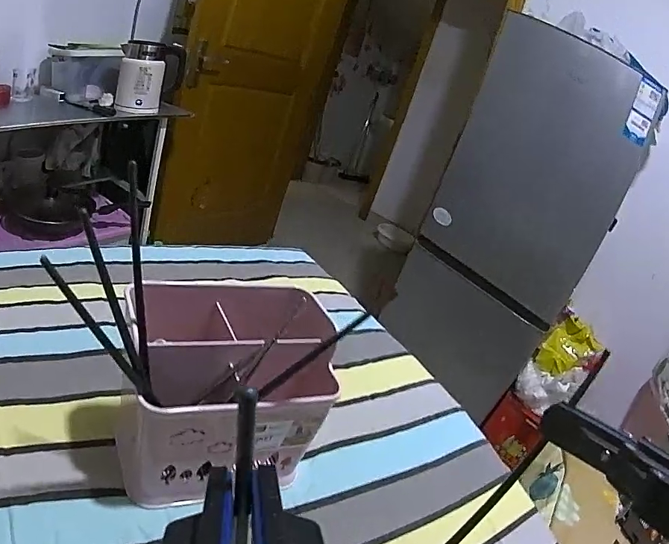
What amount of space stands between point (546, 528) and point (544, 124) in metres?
1.022

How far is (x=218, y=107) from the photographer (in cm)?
167.8

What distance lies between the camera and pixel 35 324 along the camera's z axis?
1.303ft

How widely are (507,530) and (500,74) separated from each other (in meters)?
1.134

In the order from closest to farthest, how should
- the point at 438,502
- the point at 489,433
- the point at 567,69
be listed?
the point at 438,502 < the point at 567,69 < the point at 489,433

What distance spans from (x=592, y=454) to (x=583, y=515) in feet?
3.018

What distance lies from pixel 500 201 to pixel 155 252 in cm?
95.4

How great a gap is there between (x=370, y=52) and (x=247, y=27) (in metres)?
2.568

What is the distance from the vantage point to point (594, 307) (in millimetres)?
1589

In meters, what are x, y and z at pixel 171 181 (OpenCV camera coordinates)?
(-0.607, -0.363, 1.665)

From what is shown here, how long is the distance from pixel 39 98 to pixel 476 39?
2.557 metres

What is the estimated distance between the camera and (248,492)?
10.7cm

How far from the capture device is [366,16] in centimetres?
350.1

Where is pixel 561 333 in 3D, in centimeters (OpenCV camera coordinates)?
(76.5, 16.6, 138.8)

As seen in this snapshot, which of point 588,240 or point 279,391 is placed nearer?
point 279,391

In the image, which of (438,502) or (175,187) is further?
(175,187)

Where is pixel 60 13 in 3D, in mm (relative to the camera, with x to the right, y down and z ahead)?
(-878, -983, 1235)

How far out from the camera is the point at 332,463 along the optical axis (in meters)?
0.392

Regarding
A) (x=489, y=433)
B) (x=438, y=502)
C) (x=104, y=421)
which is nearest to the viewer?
(x=104, y=421)

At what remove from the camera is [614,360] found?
154.9 cm

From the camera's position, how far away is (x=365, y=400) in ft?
1.595

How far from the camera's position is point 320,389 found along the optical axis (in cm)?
33.8

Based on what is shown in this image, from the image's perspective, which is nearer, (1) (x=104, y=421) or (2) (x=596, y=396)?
(1) (x=104, y=421)
